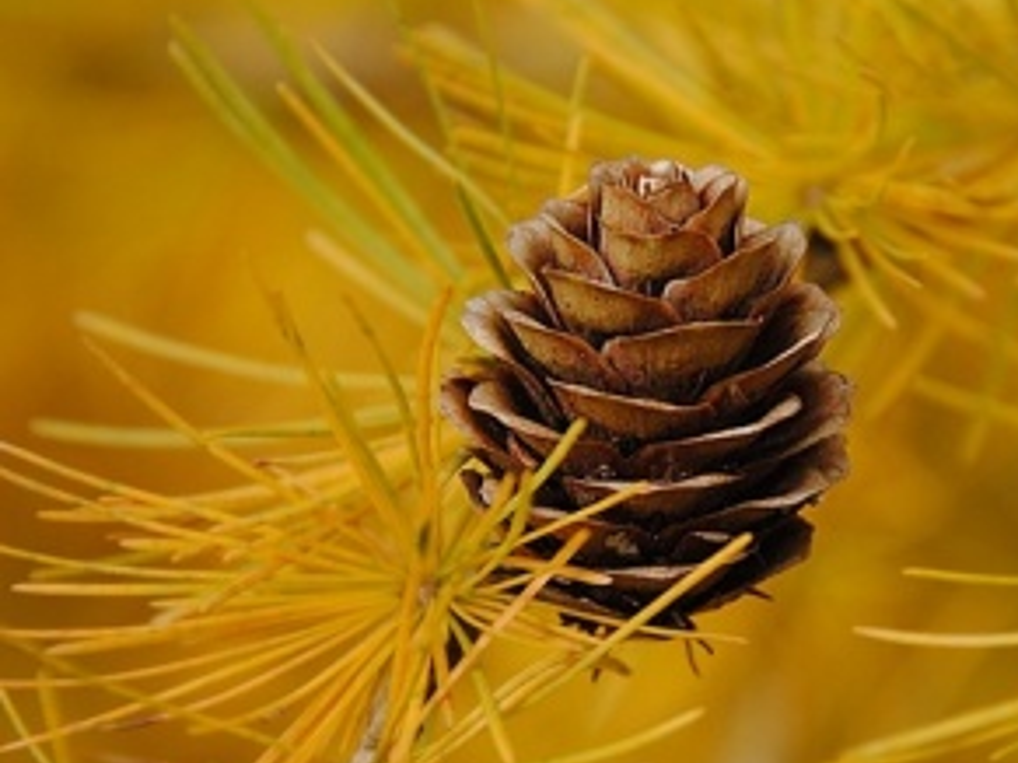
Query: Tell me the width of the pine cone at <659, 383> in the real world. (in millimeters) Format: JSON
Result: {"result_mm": 26}
